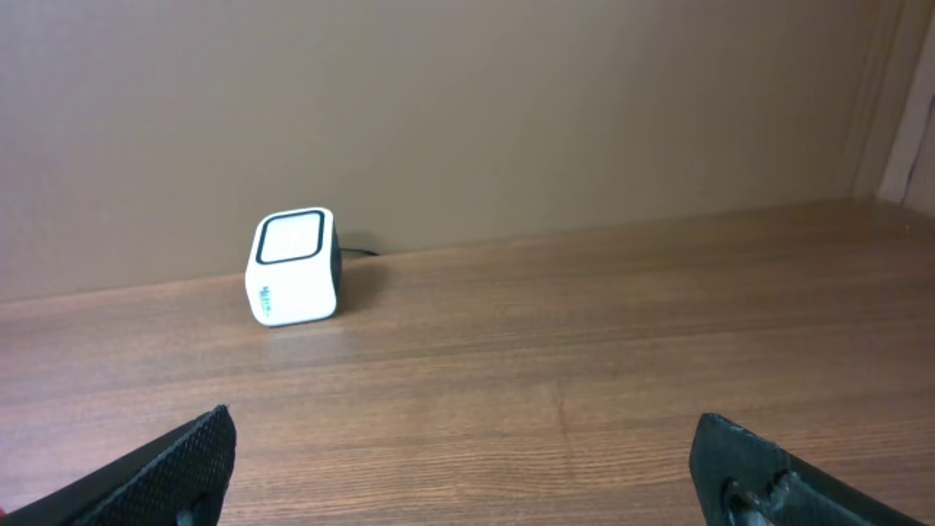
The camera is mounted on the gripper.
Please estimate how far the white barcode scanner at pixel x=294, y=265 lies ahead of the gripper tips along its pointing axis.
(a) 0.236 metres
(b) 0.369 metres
(b)
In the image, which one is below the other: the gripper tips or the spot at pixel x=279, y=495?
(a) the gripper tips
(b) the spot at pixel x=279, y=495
(b)
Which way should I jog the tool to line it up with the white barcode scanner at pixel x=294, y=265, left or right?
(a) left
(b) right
(a)
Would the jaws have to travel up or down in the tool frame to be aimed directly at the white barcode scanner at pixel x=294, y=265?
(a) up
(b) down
(b)
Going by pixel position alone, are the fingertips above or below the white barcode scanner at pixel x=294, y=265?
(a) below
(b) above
(a)
